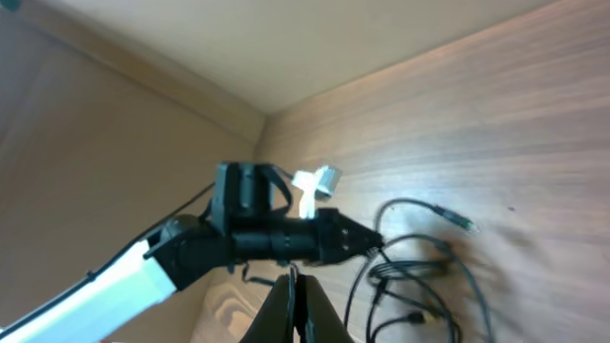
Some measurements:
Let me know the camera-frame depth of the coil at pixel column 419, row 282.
Roughly 44 centimetres.
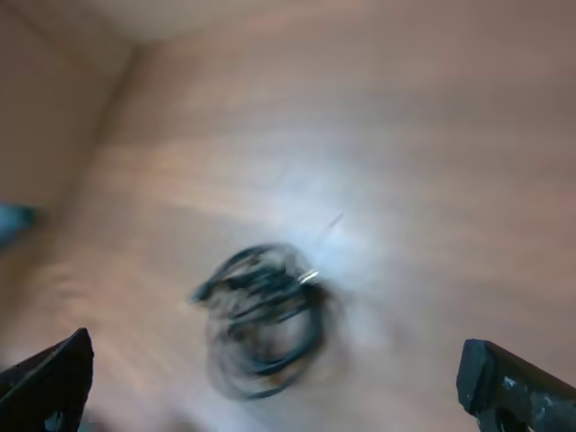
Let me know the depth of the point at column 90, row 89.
Roughly 92 centimetres.
